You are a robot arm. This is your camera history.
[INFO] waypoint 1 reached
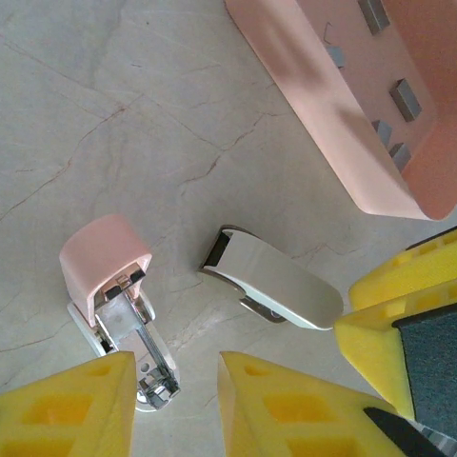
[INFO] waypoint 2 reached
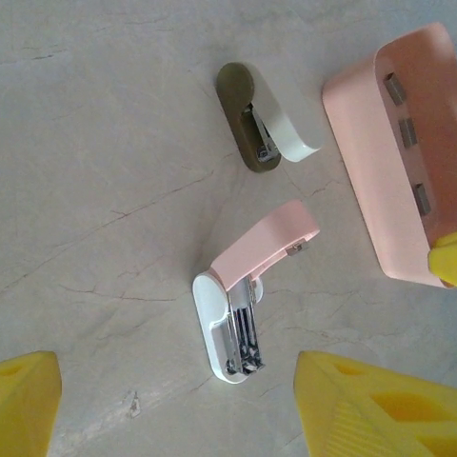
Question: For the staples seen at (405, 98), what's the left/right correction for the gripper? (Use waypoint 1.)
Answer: right by 15.6 cm

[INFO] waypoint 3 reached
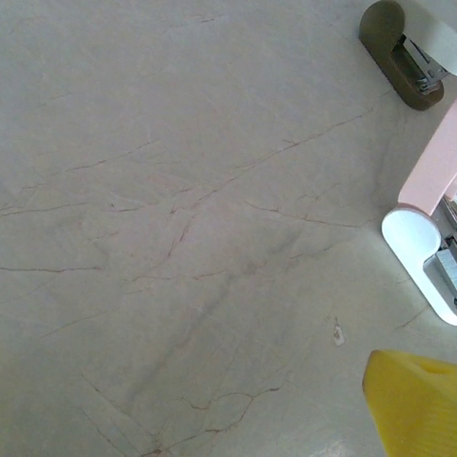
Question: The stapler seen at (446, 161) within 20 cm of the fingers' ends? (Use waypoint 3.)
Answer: yes

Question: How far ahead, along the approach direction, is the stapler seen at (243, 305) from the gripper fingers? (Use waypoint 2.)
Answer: 8.8 cm

